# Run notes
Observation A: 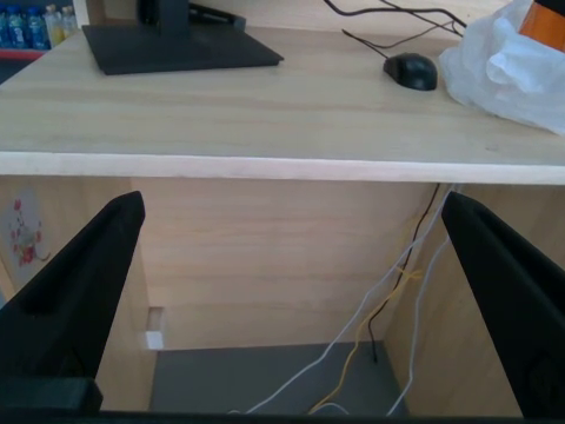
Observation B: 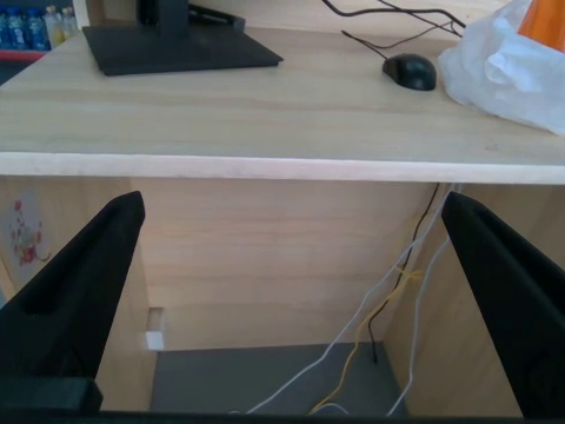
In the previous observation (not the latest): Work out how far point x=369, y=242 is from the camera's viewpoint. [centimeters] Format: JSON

{"value_cm": 101.5}

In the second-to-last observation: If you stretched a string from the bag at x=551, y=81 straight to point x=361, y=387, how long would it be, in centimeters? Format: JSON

{"value_cm": 102.7}

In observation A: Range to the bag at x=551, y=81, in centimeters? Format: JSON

{"value_cm": 35.7}

